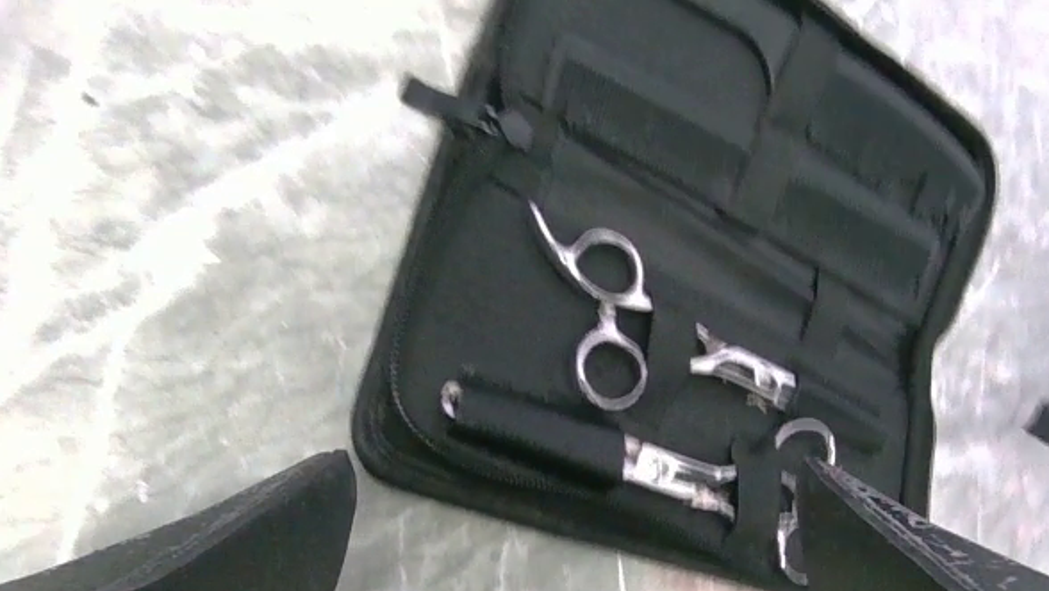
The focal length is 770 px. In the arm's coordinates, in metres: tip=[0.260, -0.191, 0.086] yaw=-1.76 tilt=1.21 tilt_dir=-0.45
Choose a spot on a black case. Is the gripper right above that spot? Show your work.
Black case: pixel (677, 106)
Going straight down, the gripper lands at: (437, 499)
Gap right in the image ≈ 0.068 m
Gap up in the image ≈ 0.134 m
Image right, in the arm's axes = (cos(yaw), sin(yaw)) = (cos(-1.76), sin(-1.76)) = (-0.188, -0.982)
Image up, in the arm's axes = (-sin(yaw), cos(yaw)) = (0.982, -0.188)
Move = gap right × image right + gap up × image up = 0.068 × (-0.188, -0.982) + 0.134 × (0.982, -0.188) = (0.119, -0.092) m
New position = tip + move = (0.260, -0.191) + (0.119, -0.092) = (0.379, -0.283) m
Distance to move = √(0.119² + (-0.092)²) = 0.150 m
Lined up (within 0.02 m)? 0.150 ≥ 0.02, so no
